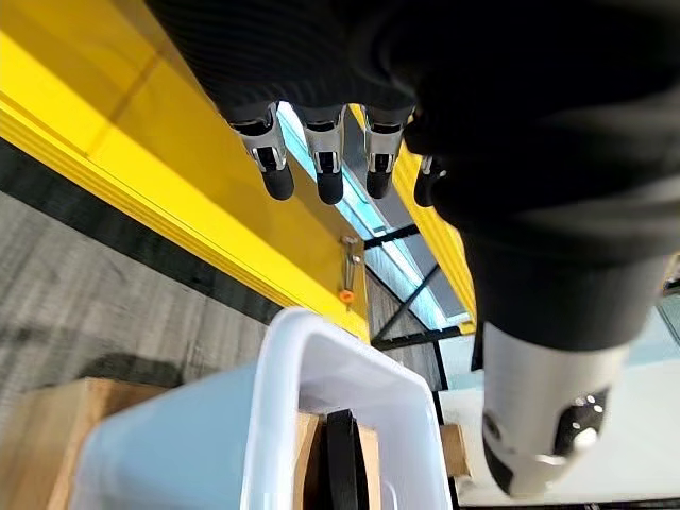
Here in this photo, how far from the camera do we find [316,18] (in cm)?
6.1

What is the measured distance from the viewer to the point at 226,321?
2.529 feet

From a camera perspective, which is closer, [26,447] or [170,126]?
[26,447]

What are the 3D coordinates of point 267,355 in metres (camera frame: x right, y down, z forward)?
(-0.058, 0.058, 0.240)

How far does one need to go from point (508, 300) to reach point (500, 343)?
0.011m

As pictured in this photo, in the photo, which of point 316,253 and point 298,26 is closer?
point 298,26

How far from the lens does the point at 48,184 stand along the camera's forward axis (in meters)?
0.544

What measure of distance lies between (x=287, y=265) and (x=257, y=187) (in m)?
0.177

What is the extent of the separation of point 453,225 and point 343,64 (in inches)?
1.58

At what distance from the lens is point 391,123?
0.143m

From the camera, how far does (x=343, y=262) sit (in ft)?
3.208

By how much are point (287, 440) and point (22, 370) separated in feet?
1.555

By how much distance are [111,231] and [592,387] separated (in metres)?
0.730

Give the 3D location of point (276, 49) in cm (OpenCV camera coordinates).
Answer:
(-1.5, -4.6, 6.9)

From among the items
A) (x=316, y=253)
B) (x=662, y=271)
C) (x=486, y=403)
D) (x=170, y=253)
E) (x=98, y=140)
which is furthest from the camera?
(x=316, y=253)

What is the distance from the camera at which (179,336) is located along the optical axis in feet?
2.170

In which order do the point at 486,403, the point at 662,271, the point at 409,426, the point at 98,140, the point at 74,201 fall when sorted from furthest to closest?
1. the point at 74,201
2. the point at 409,426
3. the point at 98,140
4. the point at 486,403
5. the point at 662,271

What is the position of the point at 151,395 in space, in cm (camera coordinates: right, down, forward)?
(-25.3, 15.7, 43.3)

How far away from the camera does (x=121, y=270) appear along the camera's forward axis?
60.4cm

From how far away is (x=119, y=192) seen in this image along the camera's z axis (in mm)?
456

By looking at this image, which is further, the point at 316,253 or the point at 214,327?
the point at 316,253

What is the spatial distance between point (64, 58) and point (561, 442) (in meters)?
0.633

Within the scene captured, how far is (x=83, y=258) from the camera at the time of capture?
559 millimetres
